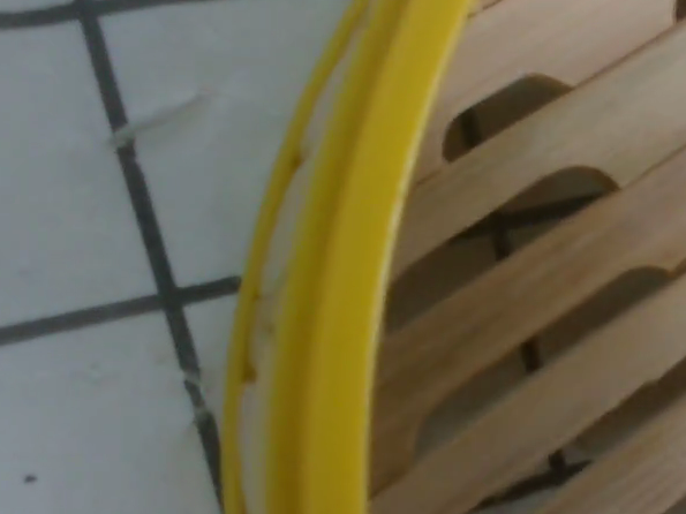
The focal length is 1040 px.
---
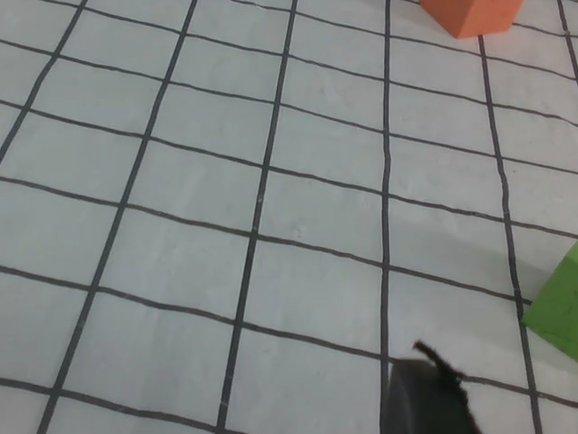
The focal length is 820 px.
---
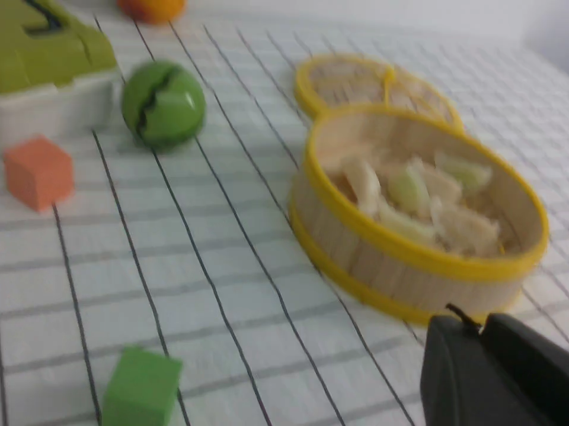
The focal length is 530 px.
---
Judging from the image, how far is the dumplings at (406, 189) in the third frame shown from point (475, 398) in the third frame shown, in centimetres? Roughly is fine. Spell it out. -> forty-four centimetres
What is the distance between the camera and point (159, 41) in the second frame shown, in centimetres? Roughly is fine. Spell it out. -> thirty-six centimetres
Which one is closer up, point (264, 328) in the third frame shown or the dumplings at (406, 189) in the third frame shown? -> point (264, 328) in the third frame shown
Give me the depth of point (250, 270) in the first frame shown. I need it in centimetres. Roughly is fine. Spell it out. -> fifteen centimetres
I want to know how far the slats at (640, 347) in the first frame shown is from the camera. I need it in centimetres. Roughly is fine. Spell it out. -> fourteen centimetres
